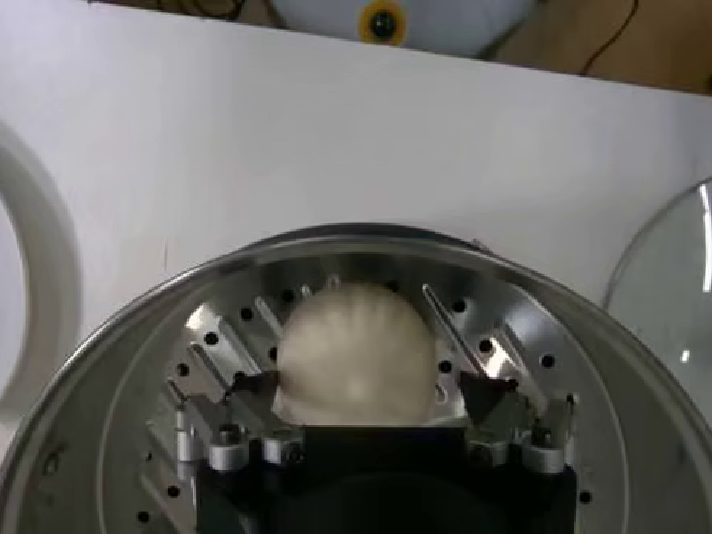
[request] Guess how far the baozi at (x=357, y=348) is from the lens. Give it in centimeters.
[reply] Roughly 19.9 cm
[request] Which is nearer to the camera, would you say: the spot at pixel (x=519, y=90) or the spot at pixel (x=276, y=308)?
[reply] The spot at pixel (x=276, y=308)
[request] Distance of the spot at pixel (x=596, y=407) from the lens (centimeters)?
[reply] Roughly 24.5 cm
